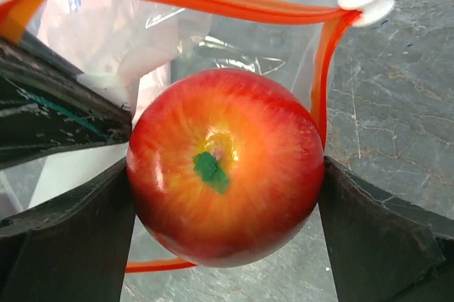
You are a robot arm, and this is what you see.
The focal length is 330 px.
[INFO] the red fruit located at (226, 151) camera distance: 10 cm
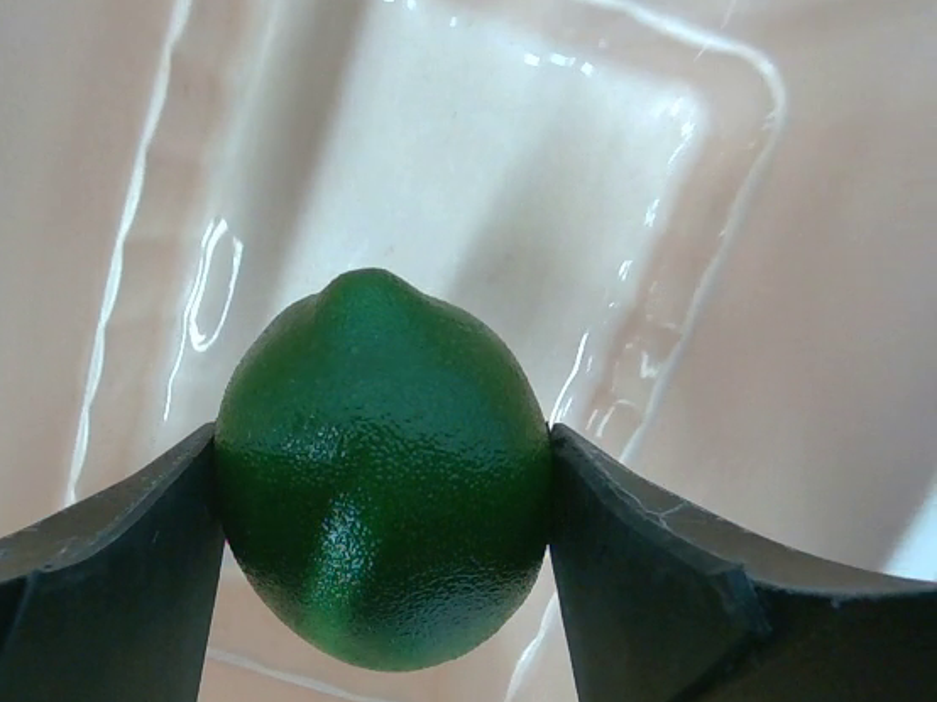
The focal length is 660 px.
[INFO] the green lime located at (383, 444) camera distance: 11 cm
